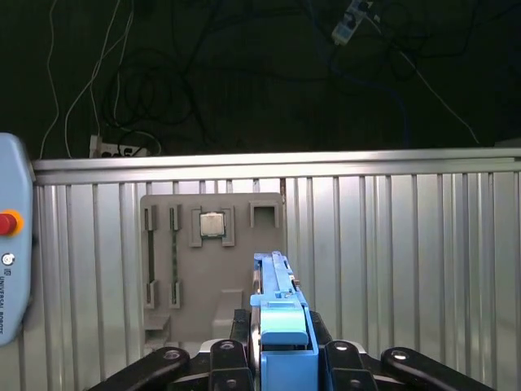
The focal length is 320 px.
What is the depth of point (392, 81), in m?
1.315
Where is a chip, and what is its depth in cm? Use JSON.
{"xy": [213, 223], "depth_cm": 45.9}
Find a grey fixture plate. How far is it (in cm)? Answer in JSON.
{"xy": [203, 269], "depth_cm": 47.2}
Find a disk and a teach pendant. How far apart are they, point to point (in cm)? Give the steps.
Disk: at (282, 319), depth ≈ 12.1 cm
Teach pendant: at (12, 245), depth ≈ 43.9 cm
Difference in the image plane ≈ 35.0 cm
Depth difference = 43.9 − 12.1 = 31.8 cm
Distance = √(difference in the image plane² + depth difference²) = √(35.0² + 31.8²) = 47.3 cm
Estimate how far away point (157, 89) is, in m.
1.300
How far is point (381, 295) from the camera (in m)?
0.486
